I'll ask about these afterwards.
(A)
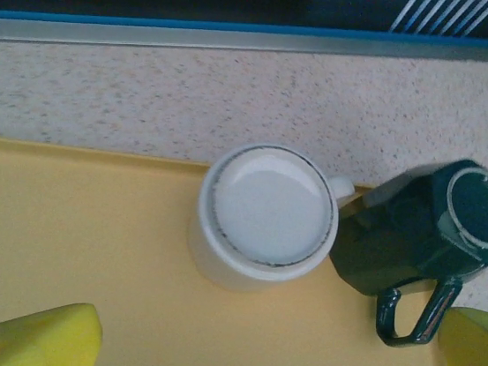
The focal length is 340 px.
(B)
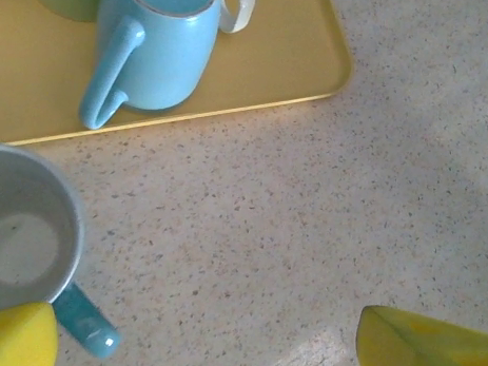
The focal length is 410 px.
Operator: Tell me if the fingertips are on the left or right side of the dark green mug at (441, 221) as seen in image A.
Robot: Left.
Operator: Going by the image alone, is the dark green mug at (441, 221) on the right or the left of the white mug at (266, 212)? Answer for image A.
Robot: Right.
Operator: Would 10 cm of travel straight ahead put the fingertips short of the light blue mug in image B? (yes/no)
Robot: Yes.
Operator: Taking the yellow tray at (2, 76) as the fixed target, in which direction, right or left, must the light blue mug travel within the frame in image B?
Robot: Left.
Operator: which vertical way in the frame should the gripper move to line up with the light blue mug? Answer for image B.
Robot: Up.
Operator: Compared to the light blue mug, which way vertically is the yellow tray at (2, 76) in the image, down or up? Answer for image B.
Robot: Down.
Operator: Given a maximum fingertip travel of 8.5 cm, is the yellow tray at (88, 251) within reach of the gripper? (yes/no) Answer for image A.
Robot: No.
